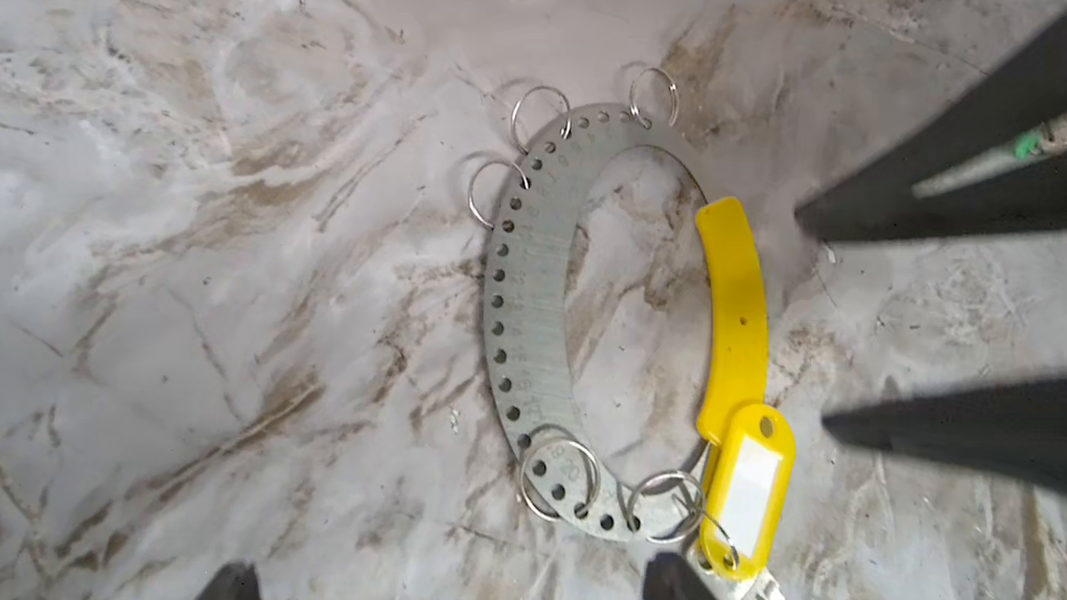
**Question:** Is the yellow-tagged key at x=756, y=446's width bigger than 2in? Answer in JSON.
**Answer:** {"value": false}

